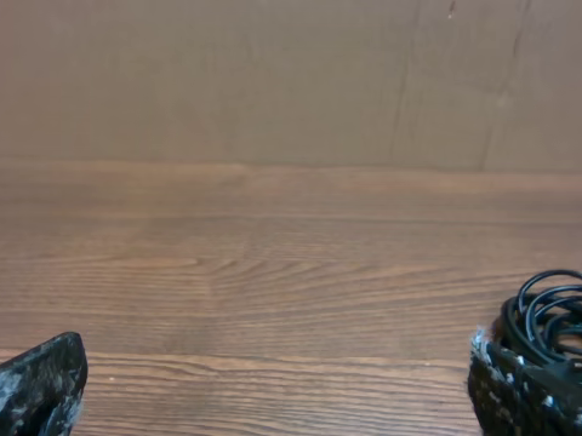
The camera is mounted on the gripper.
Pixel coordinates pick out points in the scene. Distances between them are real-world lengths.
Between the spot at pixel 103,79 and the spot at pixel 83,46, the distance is 4.8 cm.
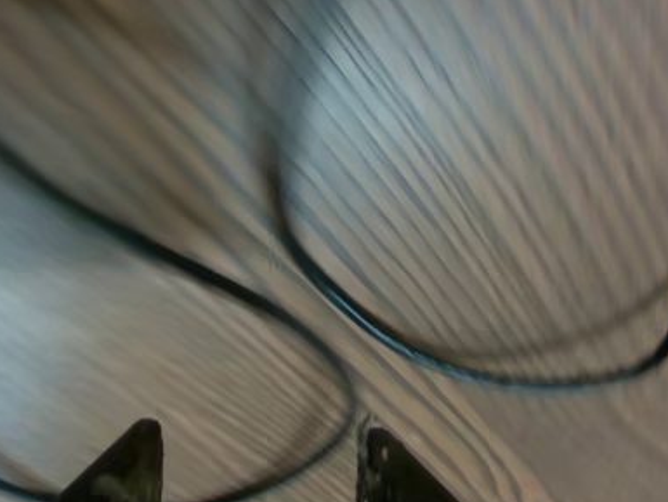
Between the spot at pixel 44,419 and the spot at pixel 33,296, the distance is 4.5 cm.
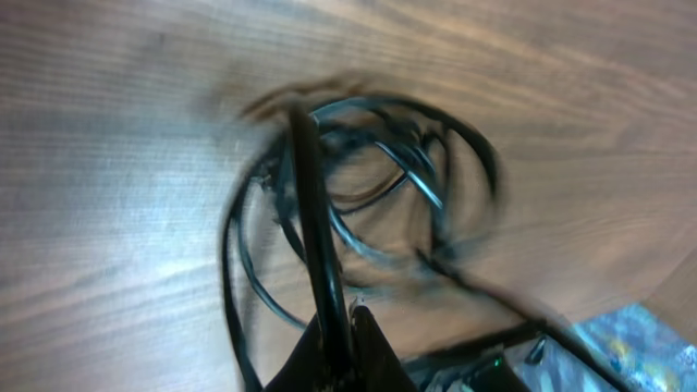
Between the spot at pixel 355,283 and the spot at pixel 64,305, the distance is 19.7 cm.
